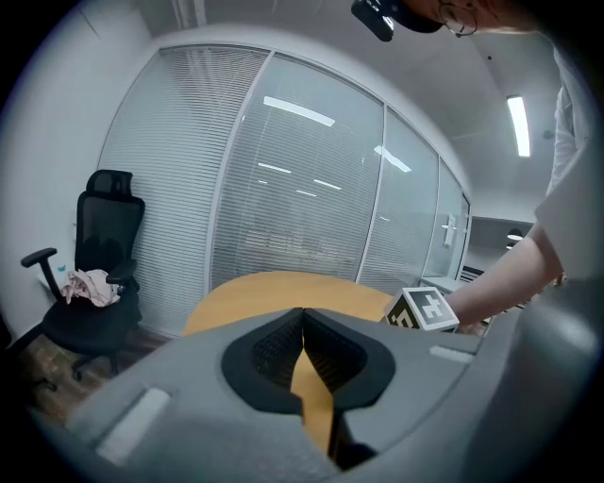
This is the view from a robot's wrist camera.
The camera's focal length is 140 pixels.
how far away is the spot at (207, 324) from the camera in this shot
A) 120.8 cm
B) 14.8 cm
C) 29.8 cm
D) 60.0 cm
C) 29.8 cm

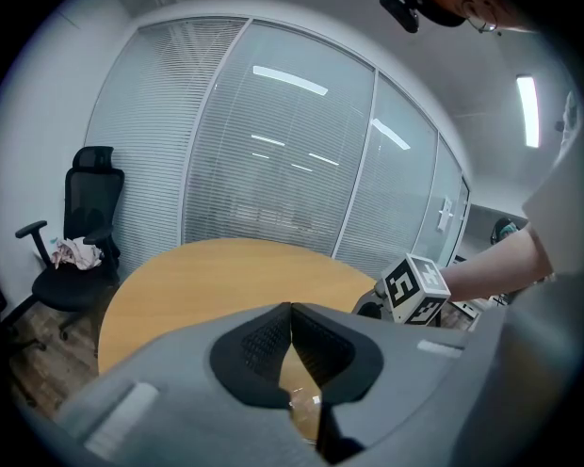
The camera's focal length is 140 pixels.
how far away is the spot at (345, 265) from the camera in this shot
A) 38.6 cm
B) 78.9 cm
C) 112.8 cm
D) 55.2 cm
B) 78.9 cm

